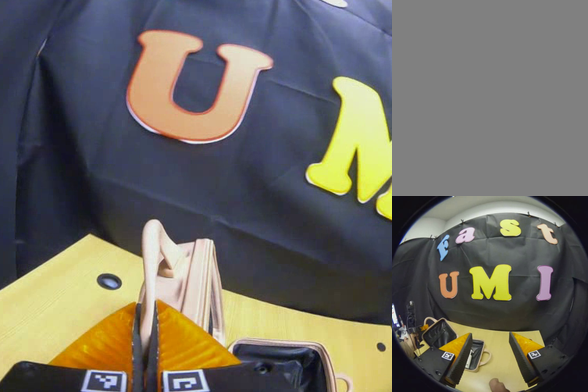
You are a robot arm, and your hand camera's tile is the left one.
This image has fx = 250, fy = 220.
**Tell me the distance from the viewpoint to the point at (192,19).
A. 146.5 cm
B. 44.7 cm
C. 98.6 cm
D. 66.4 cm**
B.

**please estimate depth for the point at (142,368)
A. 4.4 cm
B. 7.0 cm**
B.

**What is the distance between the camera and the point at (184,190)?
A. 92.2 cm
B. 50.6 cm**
B.

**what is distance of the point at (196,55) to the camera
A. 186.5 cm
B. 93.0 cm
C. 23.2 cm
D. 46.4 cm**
D.

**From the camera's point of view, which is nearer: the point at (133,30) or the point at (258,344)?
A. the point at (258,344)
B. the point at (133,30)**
A.

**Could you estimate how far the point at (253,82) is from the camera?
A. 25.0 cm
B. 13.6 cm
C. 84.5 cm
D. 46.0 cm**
D.

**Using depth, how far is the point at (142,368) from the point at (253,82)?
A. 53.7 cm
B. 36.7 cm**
A.

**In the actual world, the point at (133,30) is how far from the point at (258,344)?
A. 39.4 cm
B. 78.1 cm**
B.

